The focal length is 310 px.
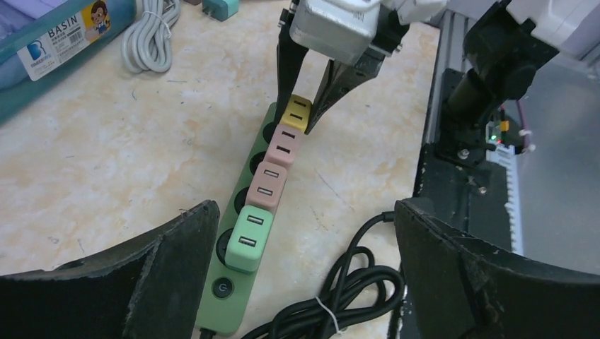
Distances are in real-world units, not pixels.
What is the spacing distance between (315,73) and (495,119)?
0.280 metres

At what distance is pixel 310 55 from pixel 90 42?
293 millimetres

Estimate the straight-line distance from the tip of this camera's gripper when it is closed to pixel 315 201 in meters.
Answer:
0.193

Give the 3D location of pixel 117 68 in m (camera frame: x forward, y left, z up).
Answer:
(0.391, 0.243, 0.131)

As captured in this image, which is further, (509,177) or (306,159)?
(509,177)

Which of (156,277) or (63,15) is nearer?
(156,277)

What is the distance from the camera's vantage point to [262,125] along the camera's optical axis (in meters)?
0.353

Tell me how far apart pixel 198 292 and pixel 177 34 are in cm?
43.7

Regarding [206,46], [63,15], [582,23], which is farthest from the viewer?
[582,23]

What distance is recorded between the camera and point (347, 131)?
408mm

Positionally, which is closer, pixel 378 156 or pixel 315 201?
pixel 315 201

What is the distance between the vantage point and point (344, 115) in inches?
16.67

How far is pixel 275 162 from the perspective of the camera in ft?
0.889

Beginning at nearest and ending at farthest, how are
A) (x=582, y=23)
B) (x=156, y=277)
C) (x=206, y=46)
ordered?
(x=156, y=277) < (x=206, y=46) < (x=582, y=23)

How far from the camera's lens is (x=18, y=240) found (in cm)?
26.4

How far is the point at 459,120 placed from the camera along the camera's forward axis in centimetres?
43.4

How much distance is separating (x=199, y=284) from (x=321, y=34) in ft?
0.448

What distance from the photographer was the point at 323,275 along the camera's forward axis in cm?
29.9

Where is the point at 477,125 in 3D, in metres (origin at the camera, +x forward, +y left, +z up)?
(0.428, -0.243, 0.062)

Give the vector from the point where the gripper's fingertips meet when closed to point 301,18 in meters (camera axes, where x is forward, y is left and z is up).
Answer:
(0.014, 0.002, 0.101)

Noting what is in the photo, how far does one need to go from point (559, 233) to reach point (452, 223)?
0.148 m

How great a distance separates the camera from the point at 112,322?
6.8cm

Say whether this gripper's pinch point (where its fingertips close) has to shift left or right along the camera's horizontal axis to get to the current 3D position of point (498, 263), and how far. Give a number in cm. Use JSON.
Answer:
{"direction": "right", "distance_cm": 4.9}

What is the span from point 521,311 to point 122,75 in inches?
17.73

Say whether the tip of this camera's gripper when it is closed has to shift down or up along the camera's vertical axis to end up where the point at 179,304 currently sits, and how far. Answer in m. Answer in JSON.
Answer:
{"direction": "down", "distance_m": 0.027}

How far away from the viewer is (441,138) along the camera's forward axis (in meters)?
0.421

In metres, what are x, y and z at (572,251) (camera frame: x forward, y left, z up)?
(0.366, -0.324, -0.100)
